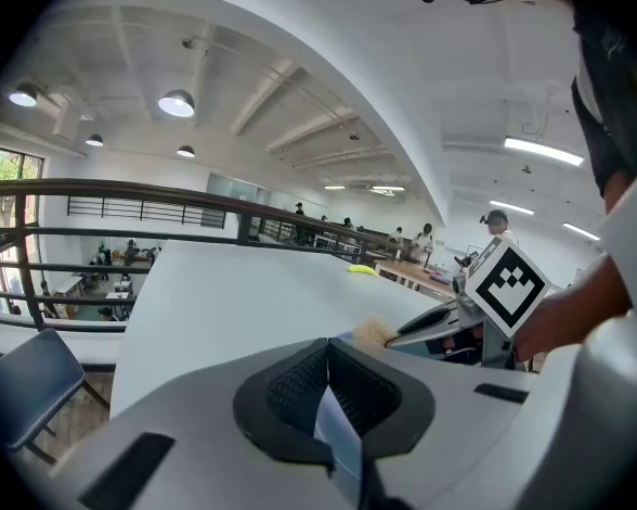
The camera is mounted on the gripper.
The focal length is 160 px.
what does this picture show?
a gripper's-eye view of a white table beside a railing, in a big white room with people in the background.
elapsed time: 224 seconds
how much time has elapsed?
224 seconds
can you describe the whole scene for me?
it's a bright, open indoor space with a white beamed ceiling, hanging lamps and a lower floor visible past a dark railing. a white table sits in front of the gripper, with a blue chair off to the left. on the right there's a person's arm and a device with a black and white square marker, and more people are further back.
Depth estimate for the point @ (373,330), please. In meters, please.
The point @ (373,330) appears at a camera distance of 0.20 meters.
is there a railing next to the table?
yes, there is
